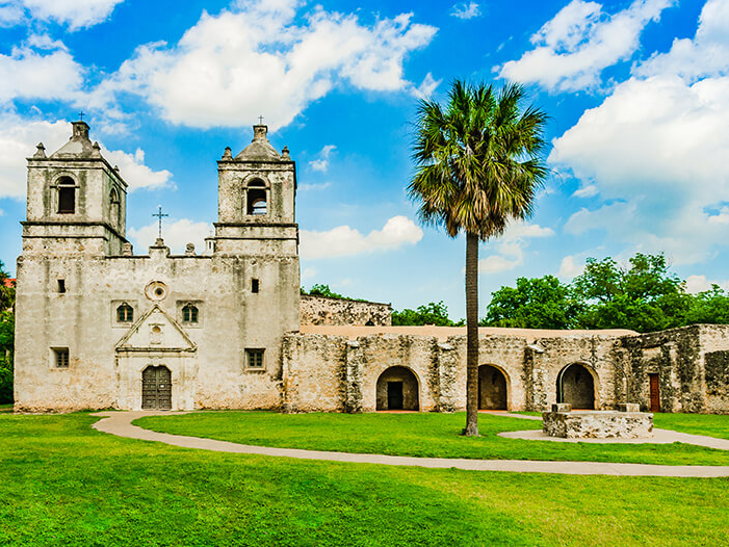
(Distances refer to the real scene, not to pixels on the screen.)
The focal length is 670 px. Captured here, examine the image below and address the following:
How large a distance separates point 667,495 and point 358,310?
32225mm

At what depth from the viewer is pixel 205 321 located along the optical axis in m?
29.9

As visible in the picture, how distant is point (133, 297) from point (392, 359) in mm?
11883

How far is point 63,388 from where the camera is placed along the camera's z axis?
29.2 metres

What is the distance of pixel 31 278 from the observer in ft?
97.8

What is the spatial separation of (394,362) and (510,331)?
7.57 m

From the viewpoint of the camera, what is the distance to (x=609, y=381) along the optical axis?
30569 mm

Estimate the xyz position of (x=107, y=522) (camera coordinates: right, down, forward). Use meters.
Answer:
(-3.25, 3.15, 8.44)

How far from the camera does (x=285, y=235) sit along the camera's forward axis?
30.6 metres

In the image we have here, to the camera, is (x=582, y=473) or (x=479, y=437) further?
(x=479, y=437)

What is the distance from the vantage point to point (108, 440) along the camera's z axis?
52.2ft

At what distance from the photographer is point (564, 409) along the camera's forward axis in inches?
695

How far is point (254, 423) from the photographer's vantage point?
69.9 ft

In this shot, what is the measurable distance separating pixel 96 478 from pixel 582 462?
28.1 feet

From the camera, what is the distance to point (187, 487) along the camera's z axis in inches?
393

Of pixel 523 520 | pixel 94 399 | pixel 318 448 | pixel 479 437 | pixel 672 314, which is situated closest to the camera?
pixel 523 520

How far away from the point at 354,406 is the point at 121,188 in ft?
54.3

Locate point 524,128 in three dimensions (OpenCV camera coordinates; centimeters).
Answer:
(438, -397, 1825)

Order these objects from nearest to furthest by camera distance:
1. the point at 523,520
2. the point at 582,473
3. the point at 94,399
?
the point at 523,520
the point at 582,473
the point at 94,399

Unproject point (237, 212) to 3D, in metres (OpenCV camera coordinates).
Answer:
(-5.85, -2.81, 30.79)

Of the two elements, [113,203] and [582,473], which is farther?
[113,203]

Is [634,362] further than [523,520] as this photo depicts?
Yes

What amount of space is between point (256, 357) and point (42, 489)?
790 inches
